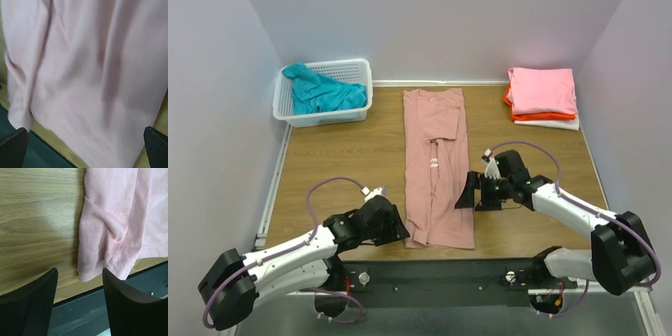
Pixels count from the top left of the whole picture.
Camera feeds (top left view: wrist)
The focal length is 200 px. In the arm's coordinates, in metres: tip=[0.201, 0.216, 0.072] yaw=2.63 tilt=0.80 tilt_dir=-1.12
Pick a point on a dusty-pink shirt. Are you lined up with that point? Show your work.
Dusty-pink shirt: at (102, 57)
Spot straight below the gripper: (125, 104)
Error right in the image ≈ -0.028 m
Error up in the image ≈ 0.040 m
Image right, in the arm's axes = (cos(yaw), sin(yaw)) = (cos(2.63), sin(2.63)) = (-0.872, 0.490)
Image up, in the arm's axes = (-sin(yaw), cos(yaw)) = (-0.490, -0.872)
Move = error right × image right + error up × image up = -0.028 × (-0.872, 0.490) + 0.040 × (-0.490, -0.872) = (0.005, -0.049) m
Goal = tip + move = (0.201, 0.216) + (0.005, -0.049) = (0.206, 0.167) m
Distance to move = √(0.005² + (-0.049)²) = 0.049 m
Lined up (within 0.02 m)? 0.049 ≥ 0.02, so no
